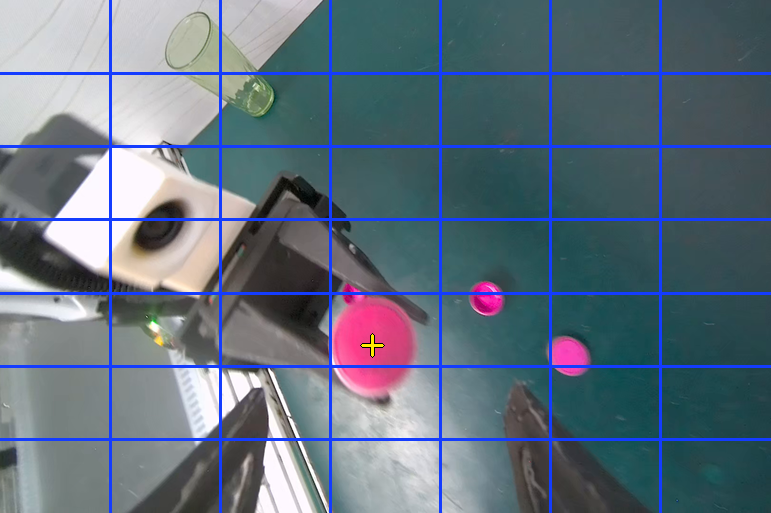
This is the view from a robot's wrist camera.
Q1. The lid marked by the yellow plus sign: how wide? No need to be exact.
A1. Around 3 cm, I'd say.

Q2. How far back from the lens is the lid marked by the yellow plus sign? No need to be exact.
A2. Somewhere near 12 cm.

